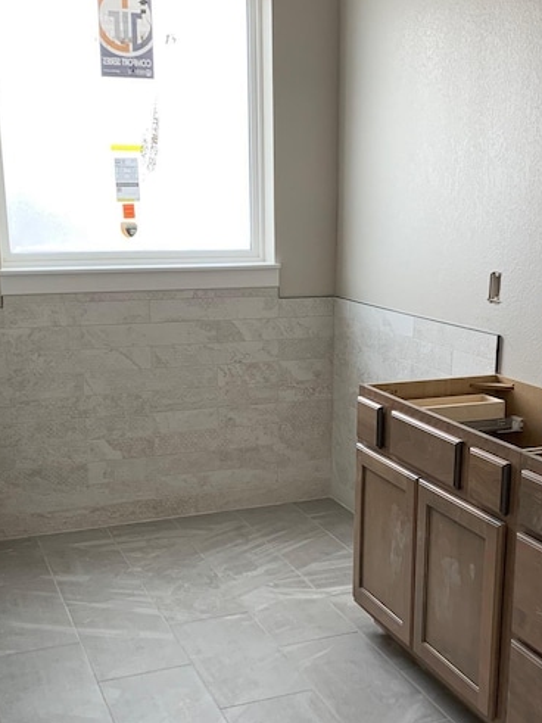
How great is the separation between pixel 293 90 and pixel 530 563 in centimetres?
281

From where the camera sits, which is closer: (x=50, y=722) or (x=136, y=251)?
(x=50, y=722)

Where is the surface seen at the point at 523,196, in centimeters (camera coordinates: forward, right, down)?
(318, 83, -54)

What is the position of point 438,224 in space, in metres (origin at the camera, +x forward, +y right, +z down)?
(3.72, 0.64, -0.52)

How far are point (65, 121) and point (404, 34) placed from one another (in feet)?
4.82

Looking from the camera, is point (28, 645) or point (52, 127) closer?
point (28, 645)

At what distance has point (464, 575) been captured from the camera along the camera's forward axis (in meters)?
2.63

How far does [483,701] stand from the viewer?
252 centimetres

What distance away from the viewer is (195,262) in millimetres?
4526

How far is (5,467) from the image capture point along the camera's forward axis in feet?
13.9

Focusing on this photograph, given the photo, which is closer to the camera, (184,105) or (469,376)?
(469,376)

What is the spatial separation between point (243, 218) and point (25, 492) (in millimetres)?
1614

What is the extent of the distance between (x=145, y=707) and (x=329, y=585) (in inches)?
43.3

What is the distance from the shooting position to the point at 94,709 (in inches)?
111

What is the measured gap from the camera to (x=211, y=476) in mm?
4595

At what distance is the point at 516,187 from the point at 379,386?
0.80 meters

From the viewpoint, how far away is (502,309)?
3.32 meters

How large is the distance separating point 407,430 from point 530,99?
1146 mm

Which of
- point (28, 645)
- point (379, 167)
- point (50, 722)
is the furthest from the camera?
point (379, 167)

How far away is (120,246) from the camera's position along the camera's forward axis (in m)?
4.42

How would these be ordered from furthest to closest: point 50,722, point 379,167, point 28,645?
1. point 379,167
2. point 28,645
3. point 50,722

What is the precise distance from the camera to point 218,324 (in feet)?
14.8

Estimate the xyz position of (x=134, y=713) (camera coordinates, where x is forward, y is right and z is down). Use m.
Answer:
(2.80, -0.41, 1.05)
